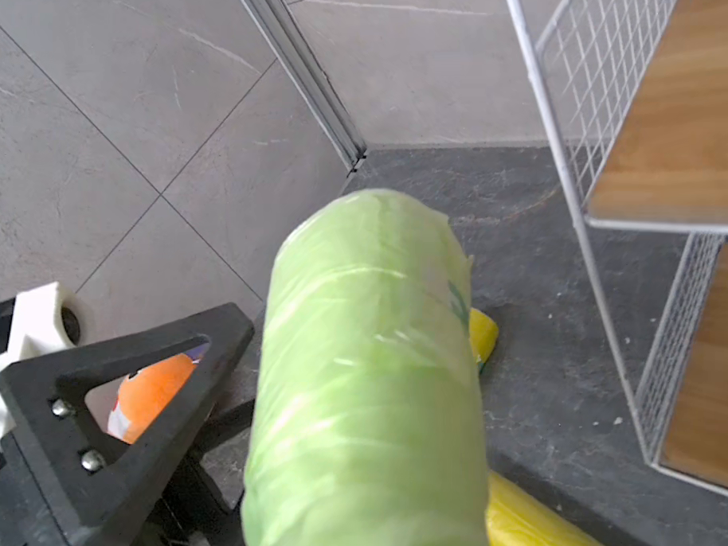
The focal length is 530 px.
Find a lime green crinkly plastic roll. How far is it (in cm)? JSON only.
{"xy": [364, 295], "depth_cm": 11.3}
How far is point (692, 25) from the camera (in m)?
0.263
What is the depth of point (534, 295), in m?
0.526
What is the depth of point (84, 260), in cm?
64.4
